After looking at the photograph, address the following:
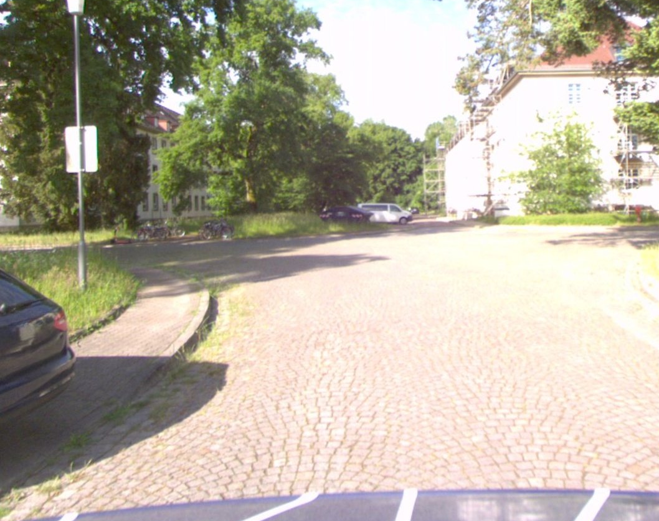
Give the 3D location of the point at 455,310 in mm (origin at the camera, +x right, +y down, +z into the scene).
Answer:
(2064, 788, 8955)

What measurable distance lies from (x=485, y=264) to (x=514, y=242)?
29.0 feet

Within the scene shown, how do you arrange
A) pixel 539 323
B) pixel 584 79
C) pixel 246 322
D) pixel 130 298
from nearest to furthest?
pixel 539 323 < pixel 246 322 < pixel 130 298 < pixel 584 79

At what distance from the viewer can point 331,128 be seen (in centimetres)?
6584

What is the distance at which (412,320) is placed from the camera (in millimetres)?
8447

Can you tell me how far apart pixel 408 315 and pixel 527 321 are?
1.80 metres

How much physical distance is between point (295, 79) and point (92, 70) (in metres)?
36.4

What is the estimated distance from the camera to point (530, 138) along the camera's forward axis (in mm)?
39643

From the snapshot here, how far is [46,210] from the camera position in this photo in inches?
1508

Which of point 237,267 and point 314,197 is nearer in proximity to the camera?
point 237,267

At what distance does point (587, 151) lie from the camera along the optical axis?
36.0 meters

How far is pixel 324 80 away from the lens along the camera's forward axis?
73432 mm

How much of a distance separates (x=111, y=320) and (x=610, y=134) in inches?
1701

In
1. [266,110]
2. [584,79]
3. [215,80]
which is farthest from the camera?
[215,80]

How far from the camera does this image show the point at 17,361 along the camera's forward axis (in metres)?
4.03

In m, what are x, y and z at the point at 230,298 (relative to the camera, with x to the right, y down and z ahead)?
(-1.88, 0.72, 12.06)

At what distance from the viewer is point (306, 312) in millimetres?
9608

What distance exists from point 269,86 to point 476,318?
46.2 meters

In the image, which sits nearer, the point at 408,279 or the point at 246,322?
the point at 246,322

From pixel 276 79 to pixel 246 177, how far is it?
31.5 feet

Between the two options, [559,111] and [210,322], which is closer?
[210,322]

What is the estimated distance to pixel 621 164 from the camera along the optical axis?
42051mm

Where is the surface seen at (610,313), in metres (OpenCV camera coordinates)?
(4.34, 0.82, 8.24)
